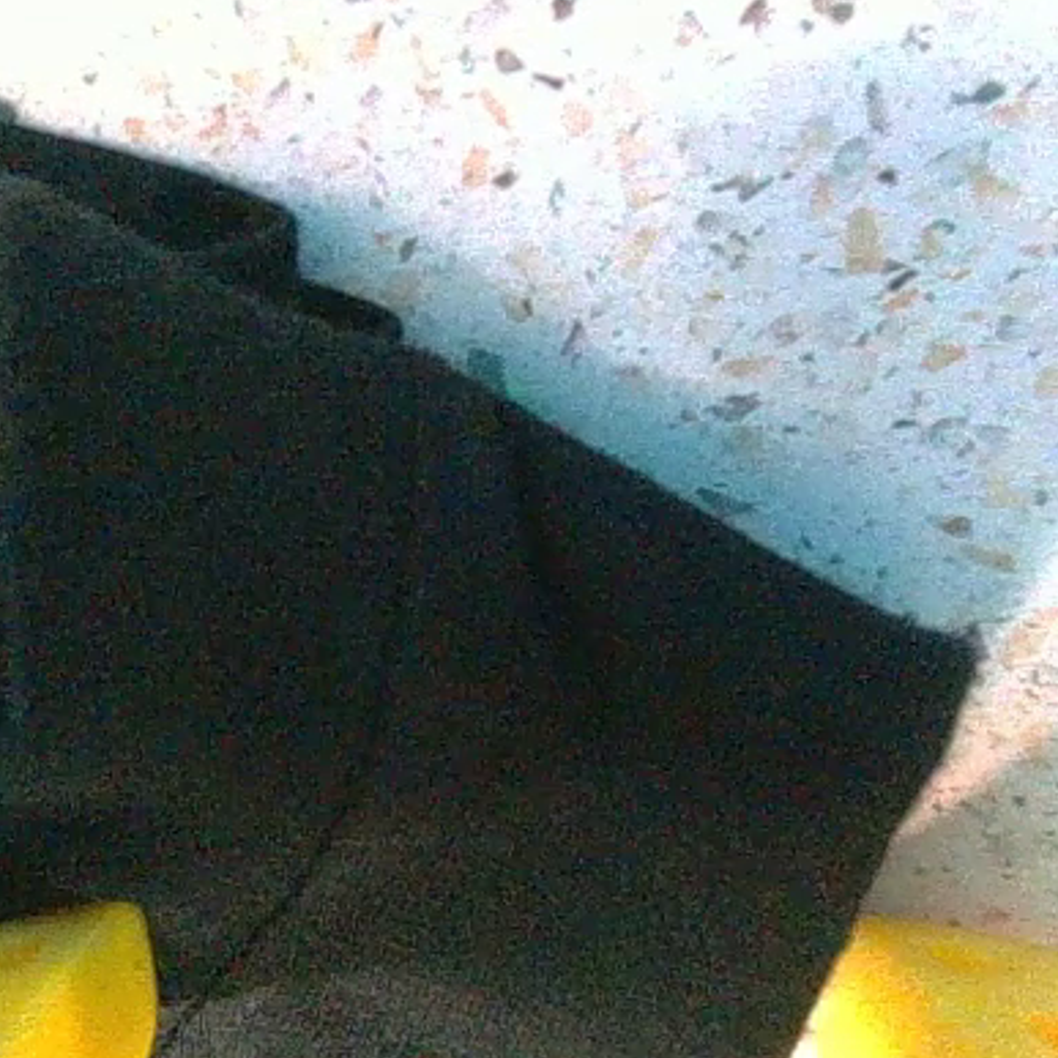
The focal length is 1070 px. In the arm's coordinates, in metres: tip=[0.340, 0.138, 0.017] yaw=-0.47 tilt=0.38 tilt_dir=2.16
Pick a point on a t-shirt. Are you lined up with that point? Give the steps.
T-shirt: pixel (272, 570)
Where the gripper would land: (482, 949)
Error right in the image ≈ -0.012 m
Error up in the image ≈ 0.037 m
Image right, in the arm's axes = (cos(yaw), sin(yaw)) = (cos(-0.47), sin(-0.47)) = (0.892, -0.453)
Image up, in the arm's axes = (-sin(yaw), cos(yaw)) = (0.453, 0.892)
Move = error right × image right + error up × image up = -0.012 × (0.892, -0.453) + 0.037 × (0.453, 0.892) = (0.006, 0.038) m
Goal = tip + move = (0.340, 0.138) + (0.006, 0.038) = (0.346, 0.176) m
Length of the move = √(0.006² + 0.038²) = 0.038 m
Lined up (within 0.02 m)? 0.038 ≥ 0.02, so no
